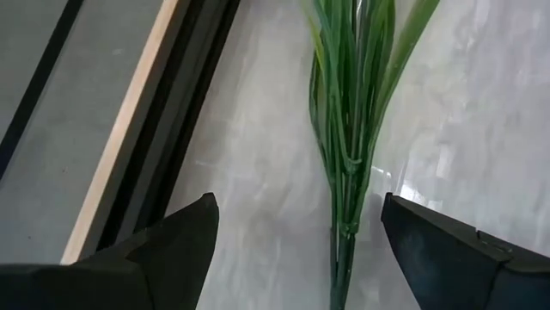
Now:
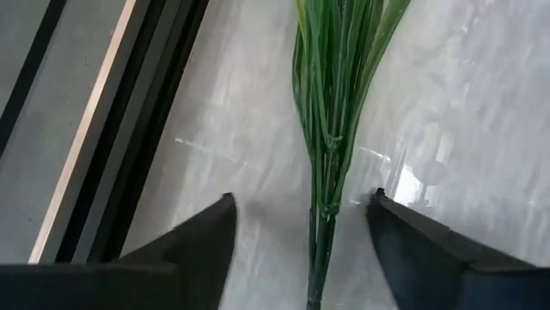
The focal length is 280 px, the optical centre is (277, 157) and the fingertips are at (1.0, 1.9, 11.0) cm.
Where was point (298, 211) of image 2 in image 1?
[318, 227]
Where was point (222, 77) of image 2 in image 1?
[241, 105]
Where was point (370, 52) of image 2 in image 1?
[384, 81]
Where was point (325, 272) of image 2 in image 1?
[344, 286]
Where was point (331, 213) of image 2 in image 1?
[351, 232]
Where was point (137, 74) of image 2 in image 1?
[165, 101]
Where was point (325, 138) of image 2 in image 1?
[344, 161]
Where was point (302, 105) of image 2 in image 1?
[321, 131]
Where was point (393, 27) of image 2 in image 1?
[405, 59]
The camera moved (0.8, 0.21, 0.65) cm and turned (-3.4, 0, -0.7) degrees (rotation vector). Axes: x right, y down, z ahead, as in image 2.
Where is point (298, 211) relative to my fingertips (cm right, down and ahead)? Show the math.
Match in image 1: (318, 227)
Lens distortion: small
With the camera's turn undone = (318, 227) rotated by (3.4, 0, 0.7) degrees = (317, 210)
Shift in x = 317 - 298 = 19 px
Pixels from centre = 317 - 277 = 40 px
Depth = (focal length * move right - pixels from centre * move ahead) / shift = (280 * 0.8 - 40 * 0.65) / 19 = (224 - 26) / 19 = 198 / 19 = 10.4 cm
Right of the camera = (x - centre x) * depth / focal length = (298 - 277) * 10.4 / 280 = 0.8 cm
Down from the camera = (y - centre y) * depth / focal length = (211 - 157) * 10.4 / 280 = 2.0 cm
Offset = (right, down, depth) - fingertips = (0.8, 2.0, 10.4) - (1.0, 1.9, 11.0) = (-0.2, 0.1, -0.6) cm
Would the fingertips close on that exact spot? yes
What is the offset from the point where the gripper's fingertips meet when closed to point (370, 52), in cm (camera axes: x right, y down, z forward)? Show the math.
Match in image 1: (384, 81)
Lens distortion: small
With the camera's turn undone = (384, 81) rotated by (3.4, 0, 0.7) degrees = (387, 64)
Shift in x = 387 - 370 = 17 px
Pixels from centre = 387 - 277 = 110 px
Depth = (focal length * move right - pixels from centre * move ahead) / shift = (280 * 0.8 - 110 * 0.65) / 17 = (224 - 71.5) / 17 = 152.5 / 17 = 9.0 cm
Right of the camera = (x - centre x) * depth / focal length = (370 - 277) * 9.0 / 280 = 3.0 cm
Down from the camera = (y - centre y) * depth / focal length = (52 - 157) * 9.0 / 280 = -3.4 cm
Offset = (right, down, depth) - fingertips = (3.0, -3.4, 9.0) - (1.0, 1.9, 11.0) = (2.0, -5.3, -2.0) cm
Would the fingertips close on that exact spot? no
